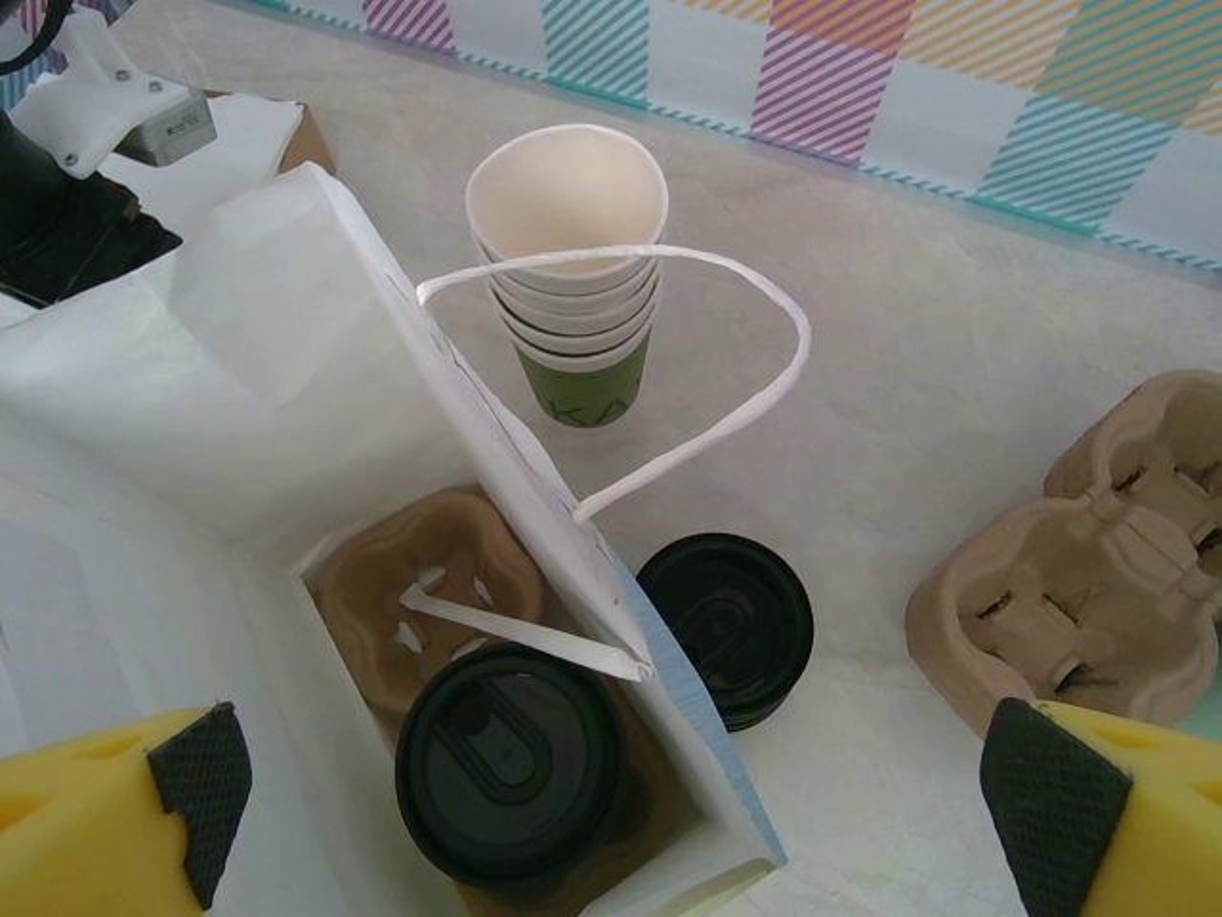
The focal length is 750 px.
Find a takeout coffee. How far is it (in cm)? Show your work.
Location: (506, 768)
Edge pixels: (414, 839), (606, 694)
Span in pixels = √((606 − 414)² + (839 − 694)²) = 241 px
Physical span ≈ 8.5 cm
Distance from the camera = focal length × physical span / span in pixels = 750 × 8.5 / 241 = 26.5 cm
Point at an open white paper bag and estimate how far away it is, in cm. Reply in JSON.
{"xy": [249, 411], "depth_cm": 26.5}
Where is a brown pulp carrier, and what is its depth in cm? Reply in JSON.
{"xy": [411, 574], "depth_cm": 42.3}
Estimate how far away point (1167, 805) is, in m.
0.07
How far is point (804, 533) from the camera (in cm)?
43.9
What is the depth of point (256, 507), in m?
0.32
